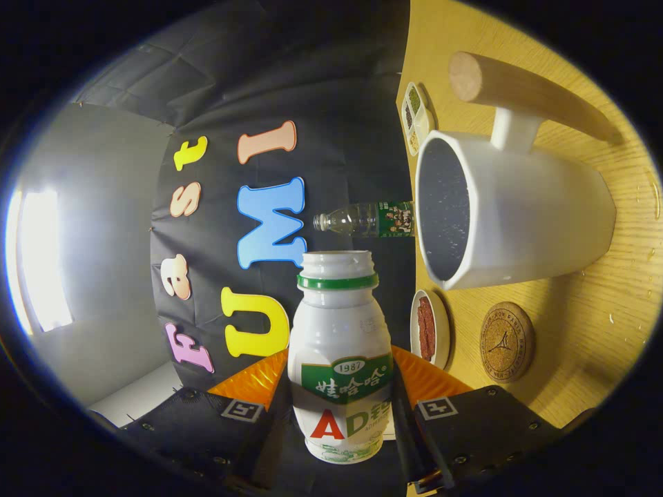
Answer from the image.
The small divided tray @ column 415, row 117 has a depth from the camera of 377 mm.
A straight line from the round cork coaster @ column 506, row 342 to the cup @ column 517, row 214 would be 154 mm long.
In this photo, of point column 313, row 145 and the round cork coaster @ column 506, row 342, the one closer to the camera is the round cork coaster @ column 506, row 342.
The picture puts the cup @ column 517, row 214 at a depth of 52 mm.
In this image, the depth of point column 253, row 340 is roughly 793 mm.
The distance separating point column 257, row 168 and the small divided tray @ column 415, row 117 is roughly 707 mm.
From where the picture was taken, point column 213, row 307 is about 861 mm away.
